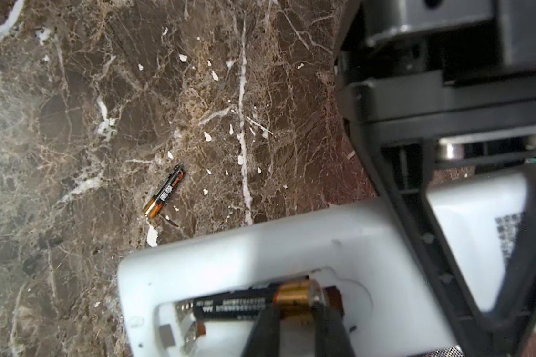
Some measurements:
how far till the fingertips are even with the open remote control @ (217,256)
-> 1.6 centimeters
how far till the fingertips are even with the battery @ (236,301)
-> 0.9 centimeters
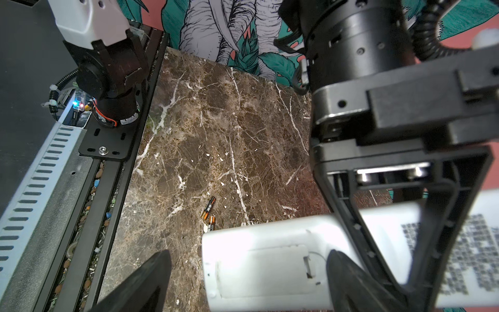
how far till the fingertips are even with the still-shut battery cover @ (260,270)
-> 0.6 centimeters
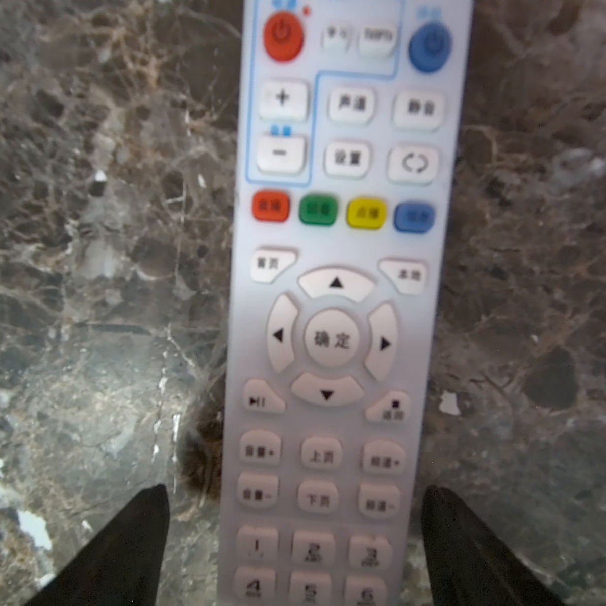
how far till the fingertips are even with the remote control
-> 0.7 centimeters
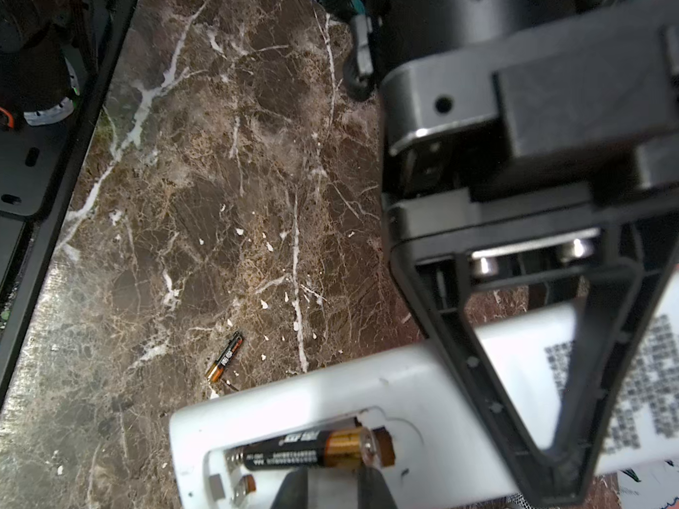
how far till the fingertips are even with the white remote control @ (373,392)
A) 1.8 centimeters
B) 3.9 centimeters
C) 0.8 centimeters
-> A
